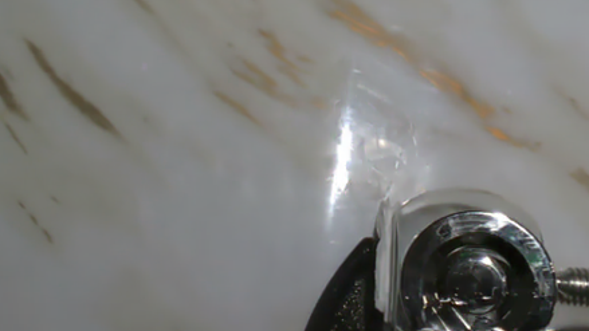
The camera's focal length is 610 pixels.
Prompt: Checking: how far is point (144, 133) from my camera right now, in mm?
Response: Approx. 317 mm.

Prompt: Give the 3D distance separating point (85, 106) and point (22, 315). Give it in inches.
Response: Approx. 4.3 in.

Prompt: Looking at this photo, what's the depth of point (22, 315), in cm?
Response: Approx. 30.8 cm.

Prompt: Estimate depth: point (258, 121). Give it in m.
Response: Approx. 0.312 m.

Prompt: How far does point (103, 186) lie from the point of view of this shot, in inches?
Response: Approx. 12.4 in.

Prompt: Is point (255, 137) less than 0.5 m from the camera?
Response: Yes.

